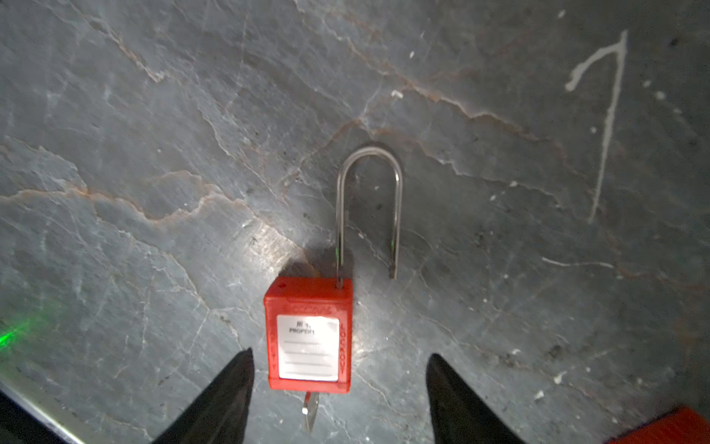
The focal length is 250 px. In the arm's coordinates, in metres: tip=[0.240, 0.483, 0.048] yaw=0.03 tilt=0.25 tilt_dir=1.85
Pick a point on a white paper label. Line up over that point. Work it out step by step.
White paper label: at (307, 347)
Spot straight below the gripper: (338, 334)
Offset right in the picture ~ -0.014 m
Offset up in the picture ~ -0.007 m
Picture right, in the arm's axes = (cos(yaw), sin(yaw)) = (cos(0.03), sin(0.03)) = (1.000, 0.030)
Picture up, in the arm's axes = (-sin(yaw), cos(yaw)) = (-0.030, 1.000)
Move = offset right * picture right + offset up * picture up = -0.014 * (1.000, 0.030) + (-0.007) * (-0.030, 1.000) = (-0.014, -0.007) m
New position = tip + move = (0.240, 0.483) + (-0.014, -0.007) = (0.226, 0.476) m
Length of the move = sqrt((-0.014)**2 + (-0.007)**2) = 0.016 m
Lined up before moving (within 0.02 m)? 0.016 < 0.02, so yes
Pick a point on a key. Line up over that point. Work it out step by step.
Key: at (311, 413)
Spot straight below the gripper: (338, 334)
Offset right in the picture ~ -0.017 m
Offset up in the picture ~ -0.062 m
Picture right, in the arm's axes = (cos(yaw), sin(yaw)) = (cos(0.03), sin(0.03)) = (1.000, 0.030)
Picture up, in the arm's axes = (-sin(yaw), cos(yaw)) = (-0.030, 1.000)
Move = offset right * picture right + offset up * picture up = -0.017 * (1.000, 0.030) + (-0.062) * (-0.030, 1.000) = (-0.015, -0.063) m
New position = tip + move = (0.240, 0.483) + (-0.015, -0.063) = (0.225, 0.420) m
Length of the move = sqrt((-0.015)**2 + (-0.063)**2) = 0.065 m
Lined up before moving (within 0.02 m)? 0.065 >= 0.02, so no
